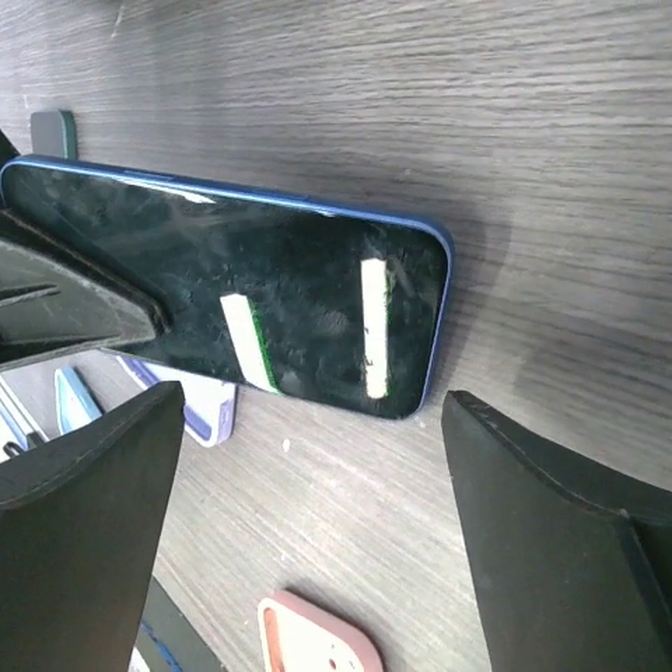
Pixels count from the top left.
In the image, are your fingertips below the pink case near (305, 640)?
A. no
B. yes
A. no
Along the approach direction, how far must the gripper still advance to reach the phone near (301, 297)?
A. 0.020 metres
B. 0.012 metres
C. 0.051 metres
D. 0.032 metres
D. 0.032 metres
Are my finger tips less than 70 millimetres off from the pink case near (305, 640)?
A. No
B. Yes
A. No
